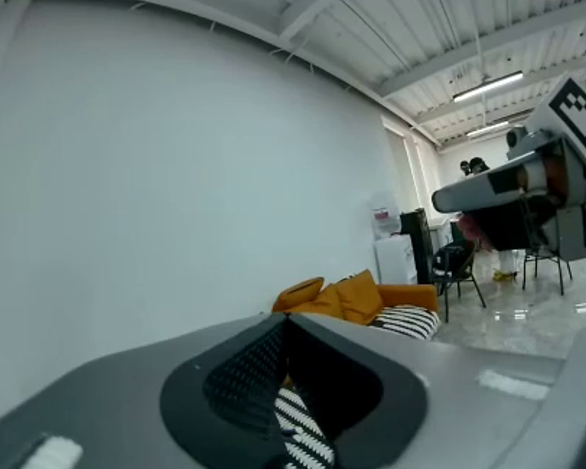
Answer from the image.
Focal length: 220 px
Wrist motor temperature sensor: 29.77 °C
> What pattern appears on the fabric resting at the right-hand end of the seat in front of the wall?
It has black and white stripes.
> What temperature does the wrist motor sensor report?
The wrist motor sensor reports a temperature of 29.77 °C.
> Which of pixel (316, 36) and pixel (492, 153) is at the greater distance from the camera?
pixel (492, 153)
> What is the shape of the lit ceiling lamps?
Long, straight and narrow
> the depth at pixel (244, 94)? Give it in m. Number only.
1.38
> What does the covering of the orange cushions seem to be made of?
Fabric
